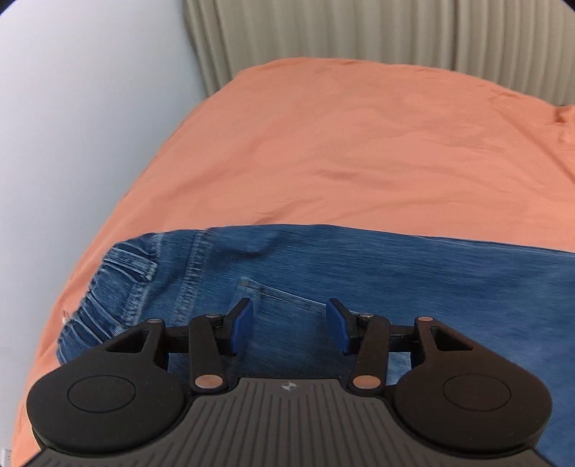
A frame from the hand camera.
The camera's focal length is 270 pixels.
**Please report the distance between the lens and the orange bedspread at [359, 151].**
The camera is 13.5 inches from the orange bedspread at [359, 151].

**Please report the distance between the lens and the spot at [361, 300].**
The camera is 7.7 inches from the spot at [361, 300].

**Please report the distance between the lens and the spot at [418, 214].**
The camera is 10.3 inches from the spot at [418, 214].

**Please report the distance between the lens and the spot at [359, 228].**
The camera is 10.0 inches from the spot at [359, 228].

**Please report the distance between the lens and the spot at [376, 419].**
The camera is 1.9 inches from the spot at [376, 419].

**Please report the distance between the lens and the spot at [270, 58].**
The camera is 41.7 inches from the spot at [270, 58].

